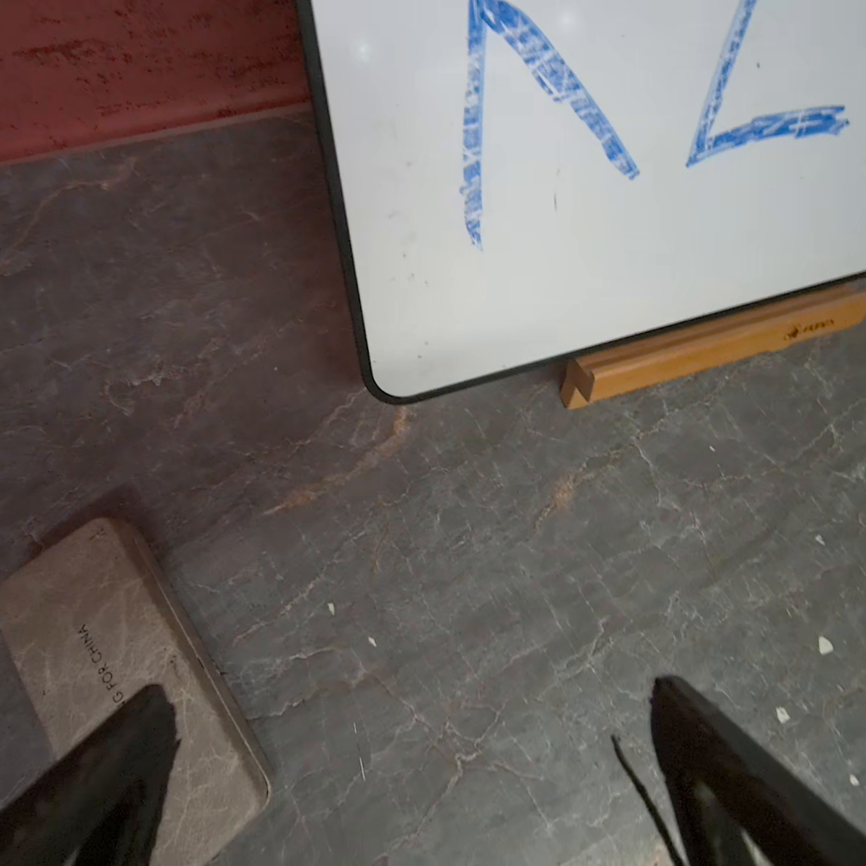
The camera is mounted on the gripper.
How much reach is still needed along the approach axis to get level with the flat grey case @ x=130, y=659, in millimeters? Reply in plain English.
For the fingertips to be even with the flat grey case @ x=130, y=659, the arm must advance 100 millimeters.
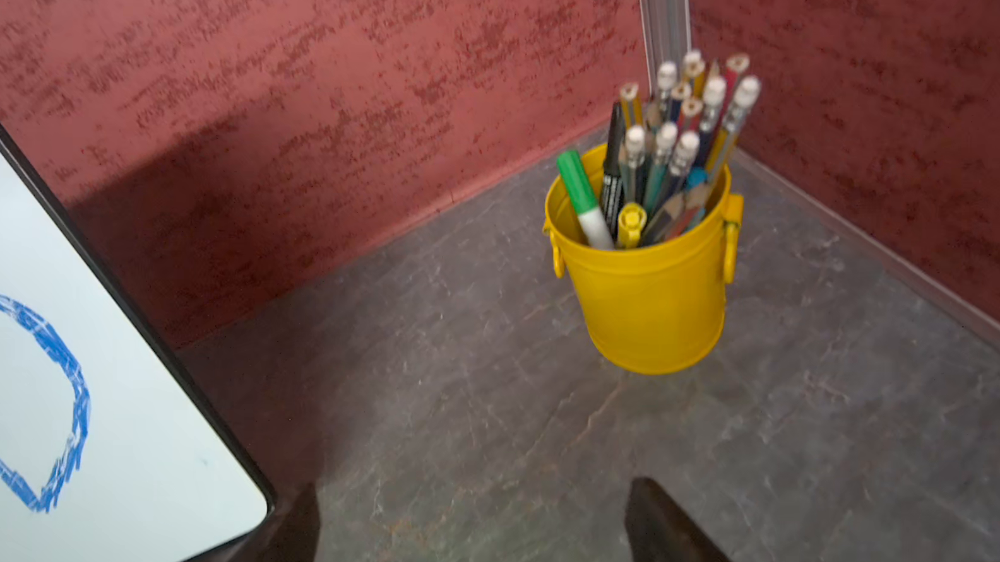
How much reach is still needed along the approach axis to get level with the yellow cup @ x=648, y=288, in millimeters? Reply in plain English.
For the fingertips to be even with the yellow cup @ x=648, y=288, the arm must advance 136 millimeters.
